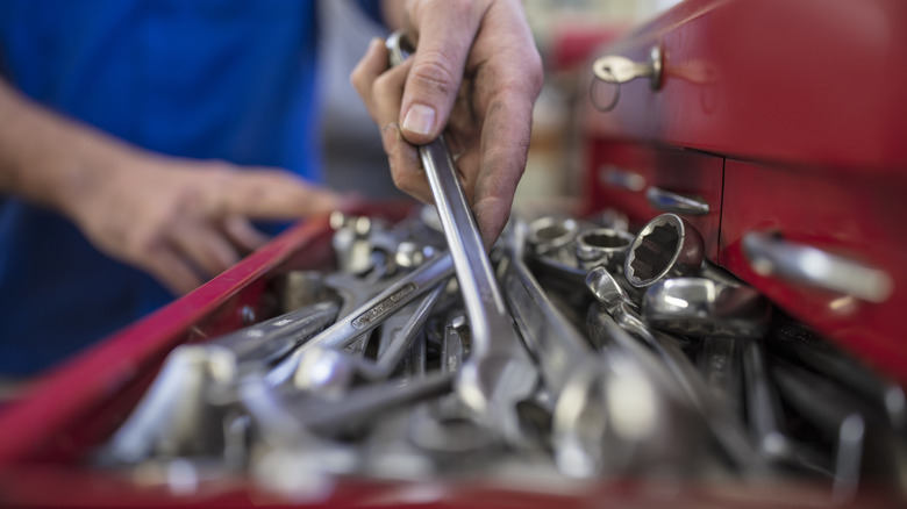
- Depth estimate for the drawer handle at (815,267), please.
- Depth: 351 millimetres.
